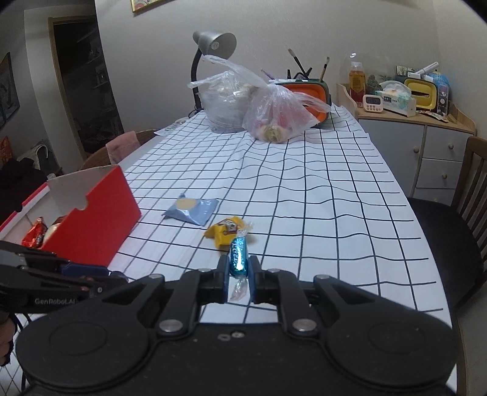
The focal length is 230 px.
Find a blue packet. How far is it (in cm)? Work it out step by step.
Location: (193, 210)
Edges: (173, 204), (212, 213)
Size in pixels = sqrt((212 - 173)**2 + (213 - 204)**2) = 40 px
Actual size ~ 6.9 cm
Depth = focal length * actual size / size in pixels = 230 * 6.9 / 40 = 39.7 cm
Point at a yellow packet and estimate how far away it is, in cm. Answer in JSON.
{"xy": [224, 231], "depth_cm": 29.7}
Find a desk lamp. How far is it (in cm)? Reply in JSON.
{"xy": [212, 43], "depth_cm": 64.2}
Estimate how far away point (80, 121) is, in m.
2.77
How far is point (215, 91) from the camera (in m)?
0.69
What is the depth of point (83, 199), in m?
0.41
